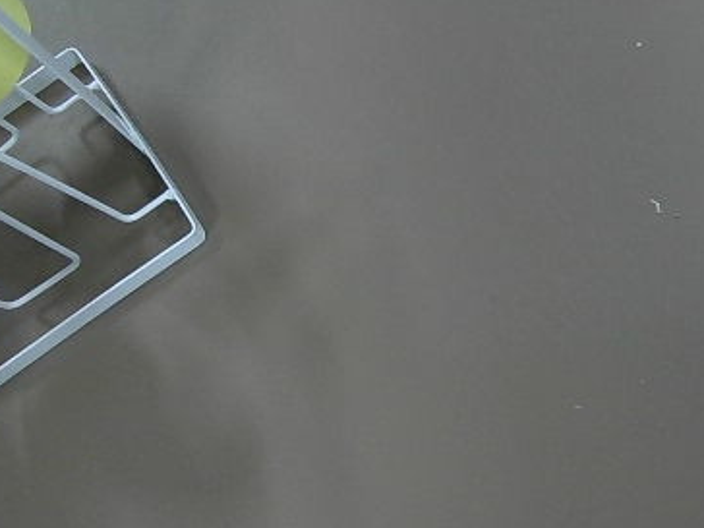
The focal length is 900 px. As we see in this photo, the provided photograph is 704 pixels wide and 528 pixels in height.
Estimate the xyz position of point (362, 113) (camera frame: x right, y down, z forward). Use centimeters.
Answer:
(0.6, -7.8, 46.8)

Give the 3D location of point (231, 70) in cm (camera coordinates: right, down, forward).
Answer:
(-6.4, -10.3, 49.0)

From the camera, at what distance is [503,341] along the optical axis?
422 millimetres

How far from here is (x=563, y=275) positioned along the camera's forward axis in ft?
1.393

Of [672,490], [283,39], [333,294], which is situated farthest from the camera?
[283,39]

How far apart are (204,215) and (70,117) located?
0.096 metres

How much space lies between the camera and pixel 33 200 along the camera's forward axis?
490 mm

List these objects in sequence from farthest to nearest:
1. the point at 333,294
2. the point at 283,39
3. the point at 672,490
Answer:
the point at 283,39, the point at 333,294, the point at 672,490

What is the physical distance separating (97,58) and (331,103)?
13.5cm

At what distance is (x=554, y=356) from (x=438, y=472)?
0.076 meters

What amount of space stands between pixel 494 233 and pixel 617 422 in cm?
10.8

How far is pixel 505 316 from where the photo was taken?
0.425 metres

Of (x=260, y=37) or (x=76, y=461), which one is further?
(x=260, y=37)

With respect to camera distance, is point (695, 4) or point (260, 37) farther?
point (260, 37)

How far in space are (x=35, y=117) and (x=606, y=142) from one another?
303 mm

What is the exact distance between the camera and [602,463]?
0.398 metres

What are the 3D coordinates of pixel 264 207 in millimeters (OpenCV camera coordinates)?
(-44, -29, 465)

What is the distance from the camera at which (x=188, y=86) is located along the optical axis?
49.2cm

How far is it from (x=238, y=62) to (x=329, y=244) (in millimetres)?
116

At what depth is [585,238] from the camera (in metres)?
0.427

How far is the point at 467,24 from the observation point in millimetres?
470

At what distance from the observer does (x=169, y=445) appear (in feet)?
1.450

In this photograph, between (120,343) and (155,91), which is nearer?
(120,343)
